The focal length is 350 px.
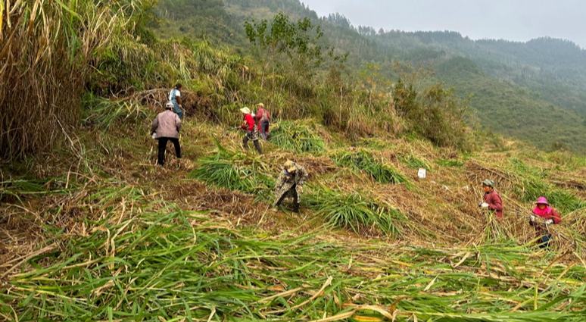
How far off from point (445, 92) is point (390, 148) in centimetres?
610

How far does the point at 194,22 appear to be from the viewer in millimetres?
35438

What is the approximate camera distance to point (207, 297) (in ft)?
6.55

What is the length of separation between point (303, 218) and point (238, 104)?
253 inches

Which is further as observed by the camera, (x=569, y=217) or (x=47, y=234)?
(x=569, y=217)

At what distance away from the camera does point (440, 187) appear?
7.43 m

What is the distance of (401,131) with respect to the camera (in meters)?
12.8

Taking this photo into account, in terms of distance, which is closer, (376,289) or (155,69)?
(376,289)

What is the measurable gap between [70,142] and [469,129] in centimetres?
2179

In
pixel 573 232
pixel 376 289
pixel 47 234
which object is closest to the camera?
pixel 376 289

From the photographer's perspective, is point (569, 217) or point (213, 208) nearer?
point (213, 208)

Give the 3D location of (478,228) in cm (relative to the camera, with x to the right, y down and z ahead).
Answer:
(263, 96, 496)

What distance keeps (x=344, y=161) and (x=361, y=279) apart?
208 inches

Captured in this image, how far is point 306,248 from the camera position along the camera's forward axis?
2754 mm

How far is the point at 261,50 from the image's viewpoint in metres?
11.7

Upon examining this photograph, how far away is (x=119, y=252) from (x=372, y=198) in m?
3.59

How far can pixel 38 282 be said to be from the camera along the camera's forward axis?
207cm

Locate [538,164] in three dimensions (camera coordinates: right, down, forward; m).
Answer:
(9.00, 0.11, 12.78)

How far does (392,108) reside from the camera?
44.8 feet

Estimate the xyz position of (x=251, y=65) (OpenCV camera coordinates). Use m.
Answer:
(-1.44, -3.33, 12.19)

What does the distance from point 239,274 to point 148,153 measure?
4.52 m

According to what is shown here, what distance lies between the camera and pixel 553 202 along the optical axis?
303 inches

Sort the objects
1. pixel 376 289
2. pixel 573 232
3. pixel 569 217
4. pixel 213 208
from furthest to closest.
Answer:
pixel 569 217 > pixel 573 232 > pixel 213 208 > pixel 376 289
